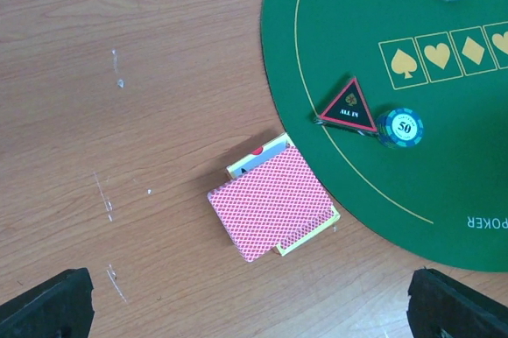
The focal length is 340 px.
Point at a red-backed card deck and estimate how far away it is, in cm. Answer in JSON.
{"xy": [271, 205], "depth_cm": 29.0}
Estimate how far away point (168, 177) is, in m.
0.313
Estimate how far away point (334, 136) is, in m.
0.342
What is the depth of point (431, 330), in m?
0.084
